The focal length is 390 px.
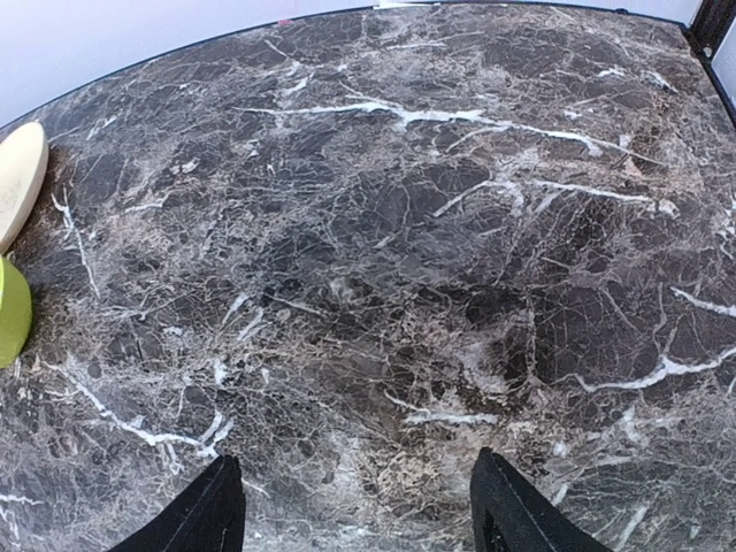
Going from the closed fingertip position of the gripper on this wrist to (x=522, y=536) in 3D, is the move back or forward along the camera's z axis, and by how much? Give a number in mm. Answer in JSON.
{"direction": "back", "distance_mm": 35}

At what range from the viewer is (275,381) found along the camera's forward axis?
0.707 feet

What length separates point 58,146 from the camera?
1.155 ft

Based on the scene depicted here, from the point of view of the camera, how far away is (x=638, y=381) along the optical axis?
17.3 cm

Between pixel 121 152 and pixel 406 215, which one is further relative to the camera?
pixel 121 152

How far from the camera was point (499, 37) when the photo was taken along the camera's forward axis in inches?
10.60

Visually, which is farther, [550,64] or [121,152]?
[121,152]

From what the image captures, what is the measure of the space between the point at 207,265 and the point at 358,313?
108 mm

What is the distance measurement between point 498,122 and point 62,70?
0.555 metres

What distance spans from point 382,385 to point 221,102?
0.263 m

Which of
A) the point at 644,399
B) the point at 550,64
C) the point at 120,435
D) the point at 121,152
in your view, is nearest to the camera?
the point at 644,399

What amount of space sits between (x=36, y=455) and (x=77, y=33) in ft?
1.533

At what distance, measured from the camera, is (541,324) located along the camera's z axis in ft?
0.644

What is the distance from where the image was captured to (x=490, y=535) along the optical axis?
74 millimetres

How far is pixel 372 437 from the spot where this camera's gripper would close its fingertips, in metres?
0.107

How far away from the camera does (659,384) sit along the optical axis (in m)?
0.170

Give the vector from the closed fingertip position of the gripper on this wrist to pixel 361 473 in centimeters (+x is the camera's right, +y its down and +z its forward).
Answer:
(0.2, 5.1, 9.6)

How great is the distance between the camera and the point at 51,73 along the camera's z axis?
387mm

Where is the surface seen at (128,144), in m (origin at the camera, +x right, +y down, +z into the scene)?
(-0.216, -0.125, 0.315)

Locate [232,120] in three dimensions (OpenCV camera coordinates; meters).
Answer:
(-0.101, -0.127, 0.291)

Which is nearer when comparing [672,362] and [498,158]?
[672,362]

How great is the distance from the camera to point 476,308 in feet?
0.678

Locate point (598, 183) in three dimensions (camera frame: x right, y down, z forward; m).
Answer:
(0.154, -0.059, 0.214)

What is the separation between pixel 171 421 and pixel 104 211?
19.6cm

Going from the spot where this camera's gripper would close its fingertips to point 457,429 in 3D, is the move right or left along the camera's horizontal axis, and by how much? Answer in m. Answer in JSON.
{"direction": "right", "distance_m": 0.051}

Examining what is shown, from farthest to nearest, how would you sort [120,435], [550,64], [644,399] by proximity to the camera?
1. [550,64]
2. [120,435]
3. [644,399]

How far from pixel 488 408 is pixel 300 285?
0.414ft
